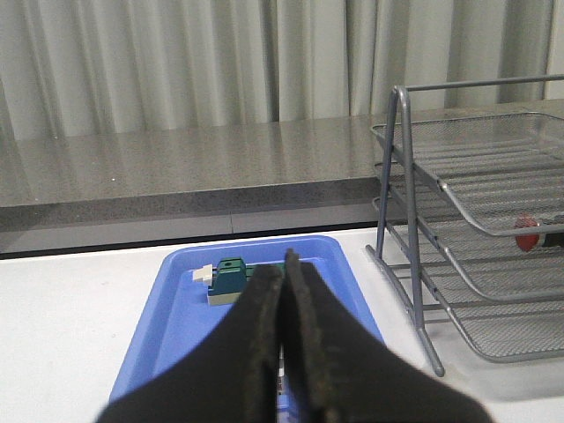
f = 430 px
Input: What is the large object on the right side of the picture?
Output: It is a grey metal wire rack with tiered shelves.
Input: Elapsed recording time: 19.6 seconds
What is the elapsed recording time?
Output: 19.6 seconds.
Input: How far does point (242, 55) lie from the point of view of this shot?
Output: Approximately 1.174 meters.
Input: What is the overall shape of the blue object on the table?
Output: Roughly rectangular.
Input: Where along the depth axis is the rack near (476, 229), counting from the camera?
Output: Looks like 0.371 meters.
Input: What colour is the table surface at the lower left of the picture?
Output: White.
